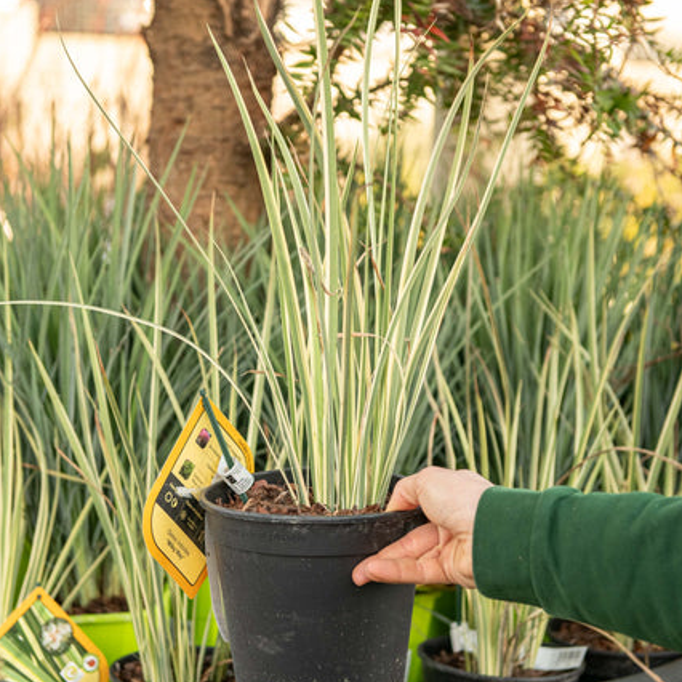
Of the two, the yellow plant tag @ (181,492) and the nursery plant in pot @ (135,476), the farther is the nursery plant in pot.
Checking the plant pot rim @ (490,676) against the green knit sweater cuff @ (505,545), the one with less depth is the green knit sweater cuff.
